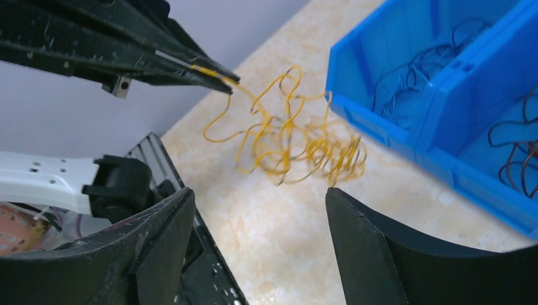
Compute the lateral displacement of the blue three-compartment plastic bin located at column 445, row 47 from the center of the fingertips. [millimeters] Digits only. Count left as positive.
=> -265
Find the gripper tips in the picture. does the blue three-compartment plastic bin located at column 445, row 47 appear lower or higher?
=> higher
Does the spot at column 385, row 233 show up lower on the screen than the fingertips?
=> yes
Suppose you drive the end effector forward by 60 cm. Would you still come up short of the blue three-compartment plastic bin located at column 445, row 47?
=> no
